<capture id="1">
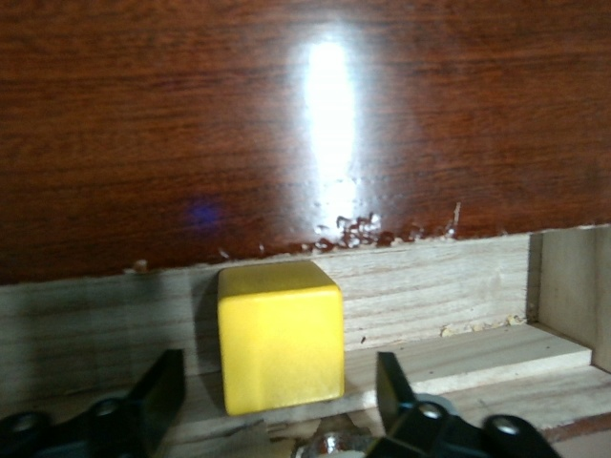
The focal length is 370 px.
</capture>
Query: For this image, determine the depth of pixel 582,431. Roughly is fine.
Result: 7 inches
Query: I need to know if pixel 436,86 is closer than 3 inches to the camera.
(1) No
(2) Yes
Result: (1)
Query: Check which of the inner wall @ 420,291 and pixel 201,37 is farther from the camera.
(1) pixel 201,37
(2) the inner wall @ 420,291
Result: (2)
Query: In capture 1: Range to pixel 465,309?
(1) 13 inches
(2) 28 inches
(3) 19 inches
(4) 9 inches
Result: (4)
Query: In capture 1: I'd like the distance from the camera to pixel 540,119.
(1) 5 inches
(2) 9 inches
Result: (1)
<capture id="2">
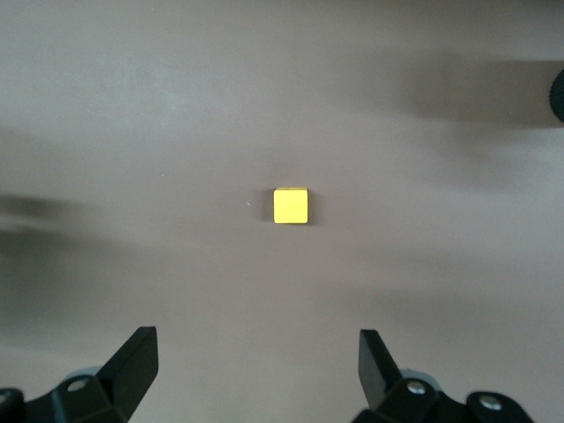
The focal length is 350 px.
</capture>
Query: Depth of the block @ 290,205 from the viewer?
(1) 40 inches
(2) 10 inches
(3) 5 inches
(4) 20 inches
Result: (4)
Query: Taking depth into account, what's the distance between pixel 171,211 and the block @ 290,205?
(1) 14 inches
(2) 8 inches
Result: (2)
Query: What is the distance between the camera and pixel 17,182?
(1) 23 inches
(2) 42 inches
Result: (1)
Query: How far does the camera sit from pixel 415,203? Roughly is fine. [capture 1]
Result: 4 inches
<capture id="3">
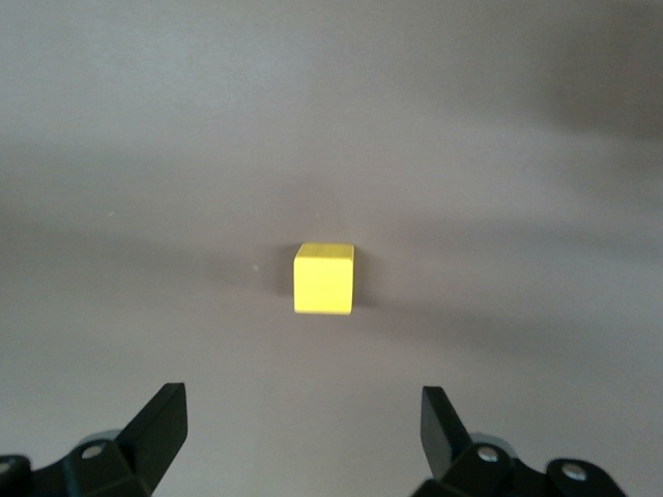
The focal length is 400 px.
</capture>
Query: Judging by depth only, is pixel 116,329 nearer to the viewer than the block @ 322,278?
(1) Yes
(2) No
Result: (2)
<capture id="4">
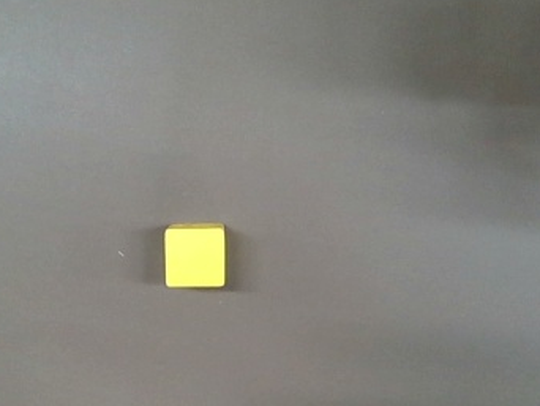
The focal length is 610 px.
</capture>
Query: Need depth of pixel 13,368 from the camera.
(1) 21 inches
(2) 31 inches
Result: (1)
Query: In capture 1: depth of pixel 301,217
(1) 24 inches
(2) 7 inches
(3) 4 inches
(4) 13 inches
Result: (3)
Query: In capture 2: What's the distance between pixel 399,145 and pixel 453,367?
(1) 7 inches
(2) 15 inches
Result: (2)
